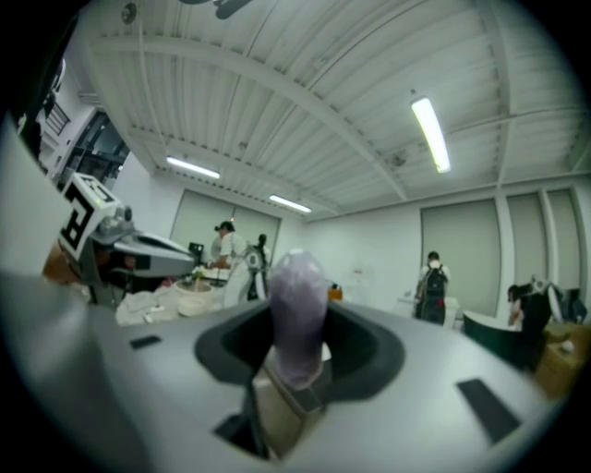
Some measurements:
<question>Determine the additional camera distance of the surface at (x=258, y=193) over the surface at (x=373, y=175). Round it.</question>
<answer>1.7 meters.</answer>
